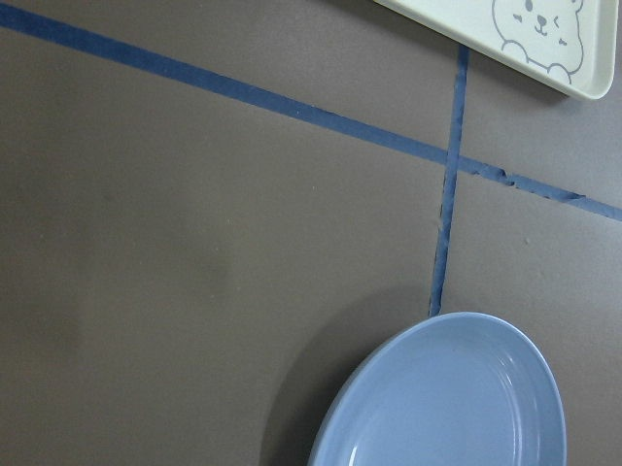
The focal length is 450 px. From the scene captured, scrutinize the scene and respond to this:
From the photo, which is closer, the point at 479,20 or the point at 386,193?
the point at 386,193

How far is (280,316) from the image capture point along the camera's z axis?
23.9 cm

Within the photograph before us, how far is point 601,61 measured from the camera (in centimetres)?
36.2

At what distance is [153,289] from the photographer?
0.689ft

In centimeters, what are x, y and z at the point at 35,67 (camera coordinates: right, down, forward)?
(-11.6, -7.1, 18.9)

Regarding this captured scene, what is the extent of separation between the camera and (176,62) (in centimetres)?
21.6

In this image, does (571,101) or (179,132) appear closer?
(179,132)

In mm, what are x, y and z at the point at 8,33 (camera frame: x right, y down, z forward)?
(-125, -84, 185)

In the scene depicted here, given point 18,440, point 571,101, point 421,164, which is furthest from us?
point 571,101

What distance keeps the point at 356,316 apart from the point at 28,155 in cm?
18.0

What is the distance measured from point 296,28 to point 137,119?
3.95 inches

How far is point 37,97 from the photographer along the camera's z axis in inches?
7.46

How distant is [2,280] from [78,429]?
7.1 cm

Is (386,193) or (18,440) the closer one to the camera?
(18,440)

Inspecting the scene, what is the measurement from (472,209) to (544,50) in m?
0.139

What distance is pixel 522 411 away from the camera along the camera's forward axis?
0.314 meters

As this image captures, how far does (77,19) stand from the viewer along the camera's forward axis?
19.7 centimetres

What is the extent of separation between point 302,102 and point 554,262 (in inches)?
9.10

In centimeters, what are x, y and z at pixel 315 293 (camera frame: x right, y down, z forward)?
(0.2, 3.2, 24.9)

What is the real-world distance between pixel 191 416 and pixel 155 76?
16.3 centimetres

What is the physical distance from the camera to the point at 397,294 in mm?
275

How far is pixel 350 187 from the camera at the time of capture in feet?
0.852

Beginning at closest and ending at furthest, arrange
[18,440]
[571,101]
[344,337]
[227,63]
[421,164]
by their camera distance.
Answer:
[18,440] → [227,63] → [344,337] → [421,164] → [571,101]
